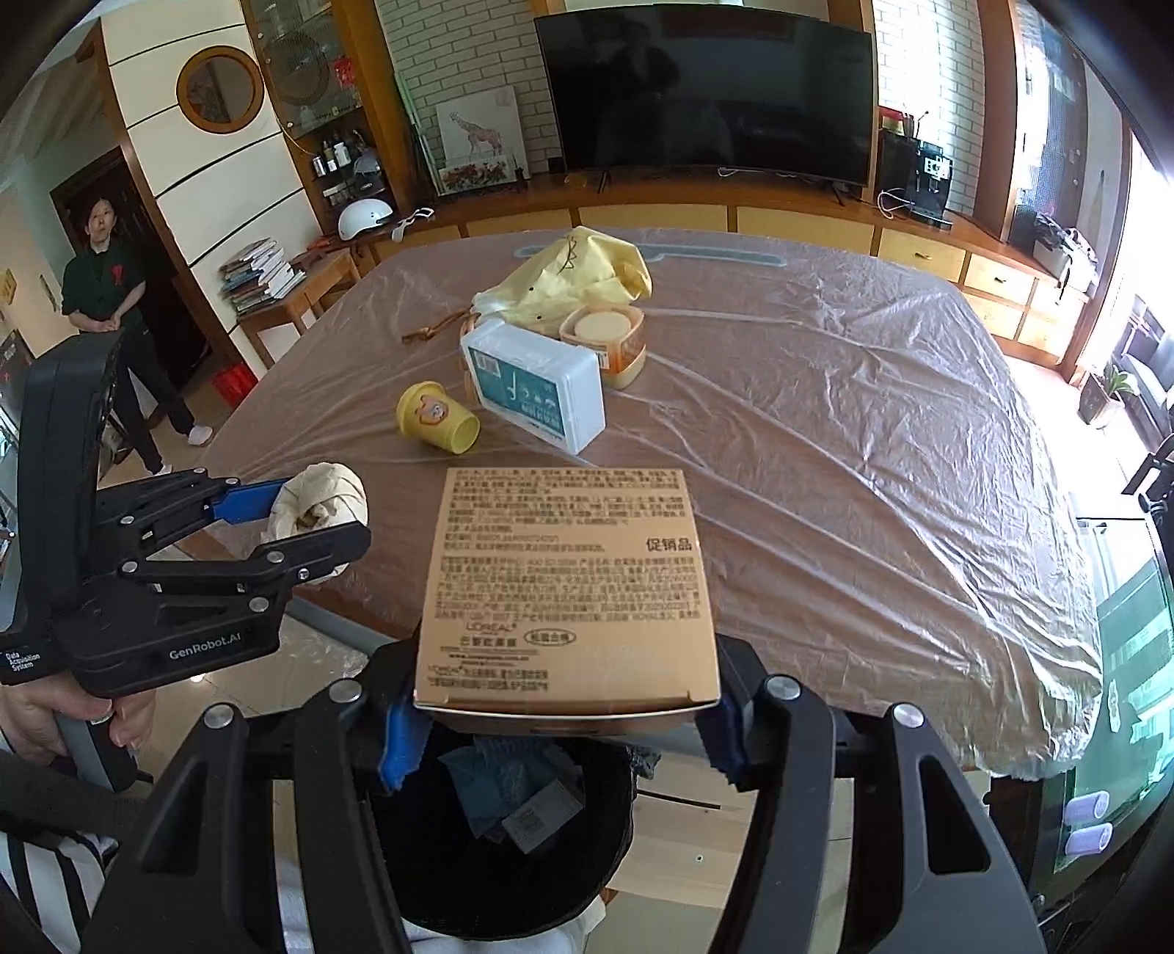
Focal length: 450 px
the gold cardboard box at (x=569, y=587) camera distance (centimeters) = 8.7
the gold cardboard box at (x=569, y=587) grasp width (centimeters) = 5.7
